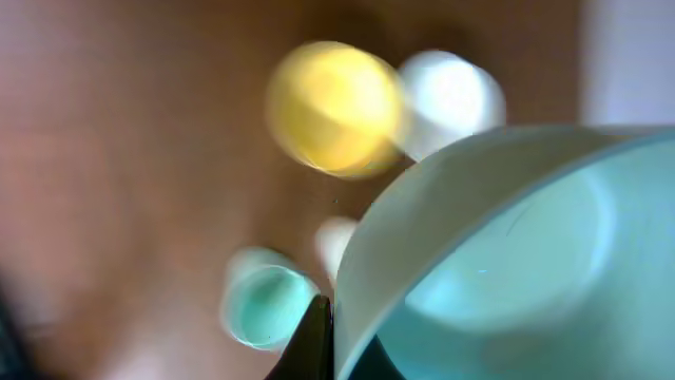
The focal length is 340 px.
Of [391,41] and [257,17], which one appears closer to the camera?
[257,17]

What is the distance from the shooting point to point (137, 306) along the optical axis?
344mm

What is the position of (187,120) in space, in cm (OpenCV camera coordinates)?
(-14.6, -6.7, 32.7)

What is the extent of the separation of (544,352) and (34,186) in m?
0.388

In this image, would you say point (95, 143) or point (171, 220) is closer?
point (95, 143)

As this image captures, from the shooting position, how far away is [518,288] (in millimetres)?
132

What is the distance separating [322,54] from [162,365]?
1.223 feet

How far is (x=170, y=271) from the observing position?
1.145 feet

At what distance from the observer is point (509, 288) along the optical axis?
0.131m

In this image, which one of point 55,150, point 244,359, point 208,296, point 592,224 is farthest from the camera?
point 244,359

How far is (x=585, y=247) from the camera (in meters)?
0.125

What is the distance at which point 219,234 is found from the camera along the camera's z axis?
359mm

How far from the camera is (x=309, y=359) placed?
0.061 metres

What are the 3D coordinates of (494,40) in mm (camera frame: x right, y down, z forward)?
(197, -191, 432)

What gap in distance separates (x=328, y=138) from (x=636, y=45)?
40.6 cm

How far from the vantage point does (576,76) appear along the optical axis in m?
0.494

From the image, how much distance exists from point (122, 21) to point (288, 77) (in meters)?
0.150
